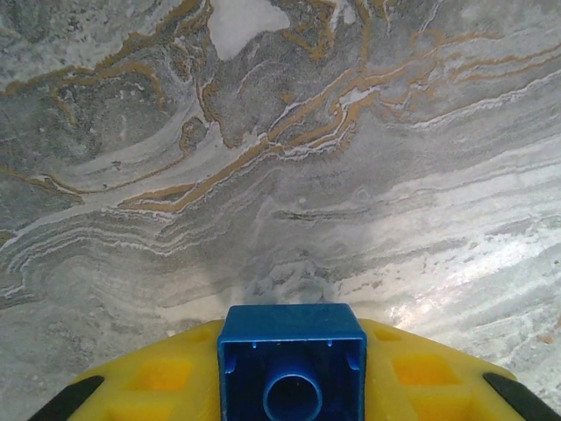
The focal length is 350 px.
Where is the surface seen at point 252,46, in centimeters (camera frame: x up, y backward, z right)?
(4.5, -9.3, -0.9)

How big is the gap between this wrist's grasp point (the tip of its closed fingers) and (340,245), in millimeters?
30

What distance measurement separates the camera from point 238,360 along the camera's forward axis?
0.076m

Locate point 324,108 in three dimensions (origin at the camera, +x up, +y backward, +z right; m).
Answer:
(0.028, -0.095, 0.011)

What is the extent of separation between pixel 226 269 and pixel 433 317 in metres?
0.062

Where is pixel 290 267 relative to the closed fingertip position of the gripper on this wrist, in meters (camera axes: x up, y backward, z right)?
(0.019, -0.005, 0.000)

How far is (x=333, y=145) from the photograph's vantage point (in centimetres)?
9.6

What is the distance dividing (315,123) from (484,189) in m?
0.052

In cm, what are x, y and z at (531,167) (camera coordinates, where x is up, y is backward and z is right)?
(1.3, -9.8, 7.1)

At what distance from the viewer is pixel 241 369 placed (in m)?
0.076

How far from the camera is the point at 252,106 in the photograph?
0.094m

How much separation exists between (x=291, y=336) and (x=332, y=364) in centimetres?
1.2

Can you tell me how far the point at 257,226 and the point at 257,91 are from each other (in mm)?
37

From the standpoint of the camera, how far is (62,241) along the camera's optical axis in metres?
0.095

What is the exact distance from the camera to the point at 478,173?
0.098 m

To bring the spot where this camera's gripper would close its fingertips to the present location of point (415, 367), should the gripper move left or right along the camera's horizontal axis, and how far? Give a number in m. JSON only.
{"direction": "right", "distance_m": 0.025}

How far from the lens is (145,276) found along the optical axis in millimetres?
97

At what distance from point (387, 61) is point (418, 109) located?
0.016 m

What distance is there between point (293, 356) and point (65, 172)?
0.078 metres

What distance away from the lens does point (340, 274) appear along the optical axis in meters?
0.099

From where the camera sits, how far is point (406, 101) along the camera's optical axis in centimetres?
9.6
